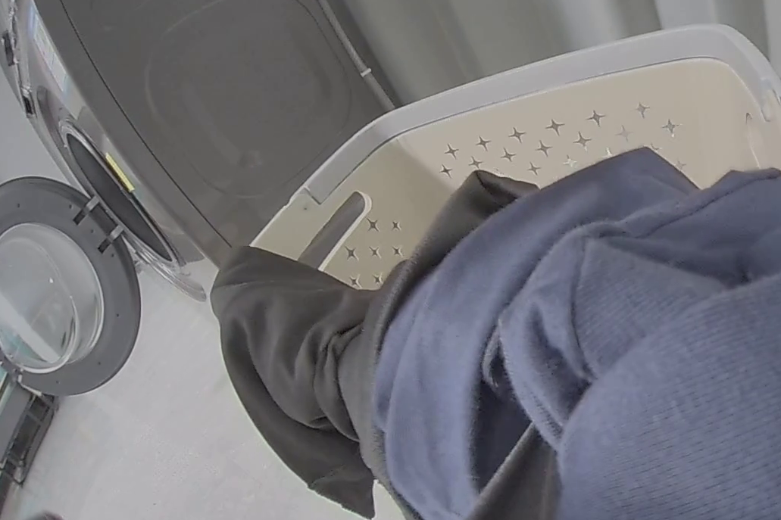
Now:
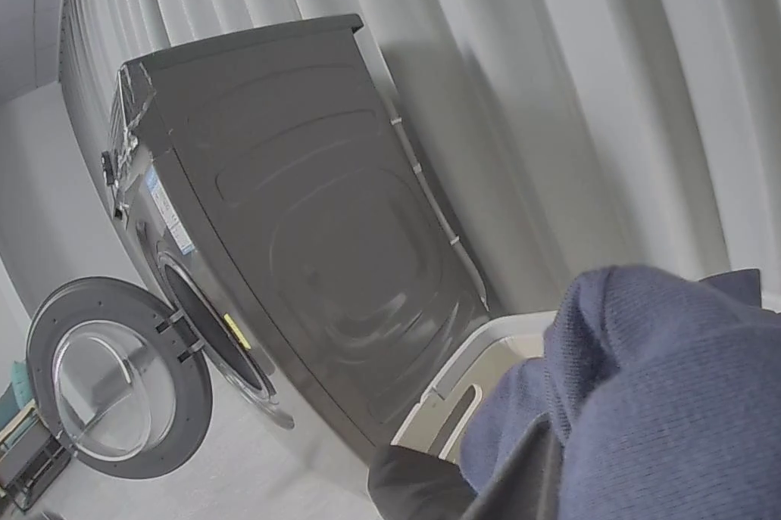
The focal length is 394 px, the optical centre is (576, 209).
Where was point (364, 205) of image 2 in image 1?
[256, 27]
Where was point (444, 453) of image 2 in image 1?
[321, 265]
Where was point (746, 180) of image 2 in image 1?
out of view
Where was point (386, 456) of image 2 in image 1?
[241, 256]
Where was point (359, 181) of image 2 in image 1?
[250, 2]
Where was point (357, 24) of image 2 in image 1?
out of view
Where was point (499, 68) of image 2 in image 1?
out of view
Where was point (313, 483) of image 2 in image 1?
hidden
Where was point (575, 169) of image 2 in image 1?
out of view
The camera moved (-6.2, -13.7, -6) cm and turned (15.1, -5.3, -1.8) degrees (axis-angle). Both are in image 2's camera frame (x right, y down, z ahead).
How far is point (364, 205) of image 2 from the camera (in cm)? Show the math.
Same point in image 1: (256, 27)
Lens distortion: too large to triangulate
Depth ≈ 57.8 cm
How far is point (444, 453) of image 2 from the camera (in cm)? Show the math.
Same point in image 1: (321, 265)
Lens distortion: too large to triangulate
Depth ≈ 37.6 cm
